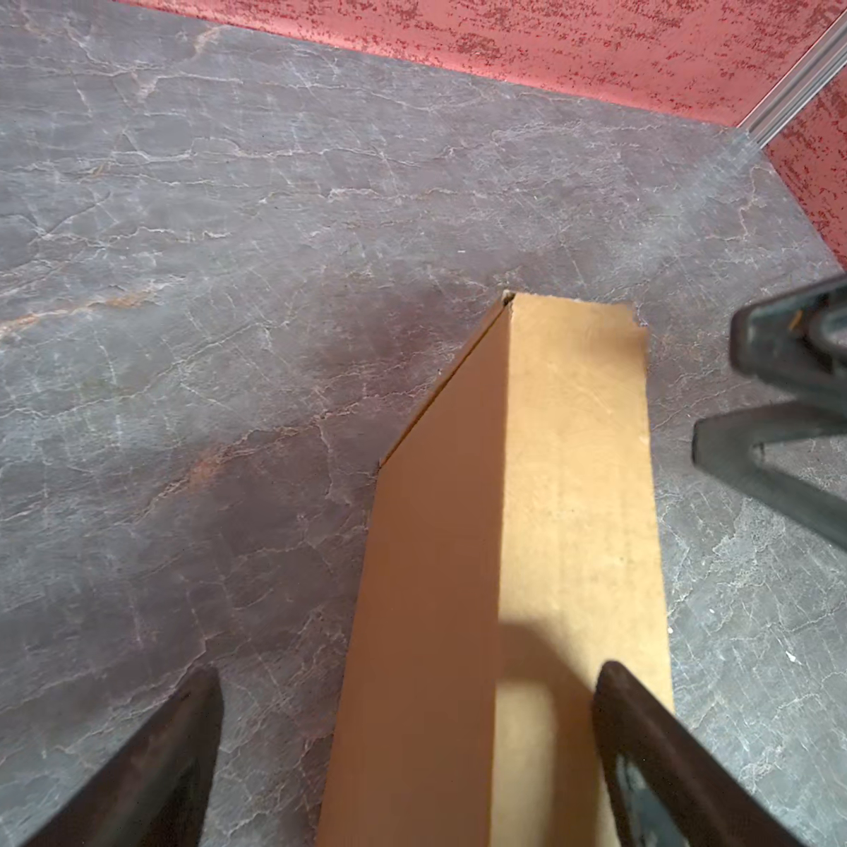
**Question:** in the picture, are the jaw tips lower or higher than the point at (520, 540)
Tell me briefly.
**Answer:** The jaw tips are lower in the picture.

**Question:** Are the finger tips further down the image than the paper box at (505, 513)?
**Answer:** Yes.

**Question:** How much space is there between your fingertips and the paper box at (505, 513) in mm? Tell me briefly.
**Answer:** Approximately 44 millimeters.

